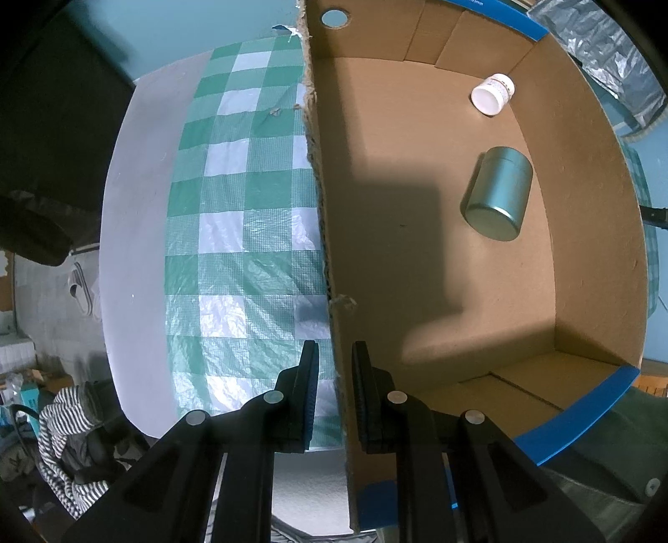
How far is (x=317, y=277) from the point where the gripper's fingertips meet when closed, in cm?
5.4

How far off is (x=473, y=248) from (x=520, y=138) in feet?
0.490

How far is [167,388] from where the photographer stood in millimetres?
162

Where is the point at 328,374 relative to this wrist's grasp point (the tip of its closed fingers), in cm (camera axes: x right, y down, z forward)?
(-0.2, 2.9, 3.8)

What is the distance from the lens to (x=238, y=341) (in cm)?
16.6

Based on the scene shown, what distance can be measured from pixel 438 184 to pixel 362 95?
0.099m

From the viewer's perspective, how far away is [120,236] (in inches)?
6.40

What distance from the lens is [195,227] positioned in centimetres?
16.6

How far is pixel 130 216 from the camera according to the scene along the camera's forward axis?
163 millimetres

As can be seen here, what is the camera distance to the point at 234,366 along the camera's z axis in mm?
165

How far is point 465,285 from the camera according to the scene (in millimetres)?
173

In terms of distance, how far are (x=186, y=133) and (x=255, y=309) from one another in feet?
0.533

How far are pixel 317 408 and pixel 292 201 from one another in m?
0.146

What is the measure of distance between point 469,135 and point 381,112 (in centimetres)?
8.1

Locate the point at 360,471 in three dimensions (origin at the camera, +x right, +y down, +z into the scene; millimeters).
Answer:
(12, 81, 87)

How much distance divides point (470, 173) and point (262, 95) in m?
0.186

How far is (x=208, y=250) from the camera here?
0.166 m

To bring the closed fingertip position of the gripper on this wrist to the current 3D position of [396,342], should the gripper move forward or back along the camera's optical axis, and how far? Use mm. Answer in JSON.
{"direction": "forward", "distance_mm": 40}

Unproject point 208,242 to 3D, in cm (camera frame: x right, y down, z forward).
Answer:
(-8.8, -2.7, 16.6)

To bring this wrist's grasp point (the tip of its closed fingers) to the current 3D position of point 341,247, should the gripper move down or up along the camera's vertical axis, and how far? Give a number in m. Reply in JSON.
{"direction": "up", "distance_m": 0.057}

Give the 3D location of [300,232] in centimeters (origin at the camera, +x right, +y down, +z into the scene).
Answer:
(-2.1, -3.3, 16.9)

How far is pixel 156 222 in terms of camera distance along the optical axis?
0.539 feet
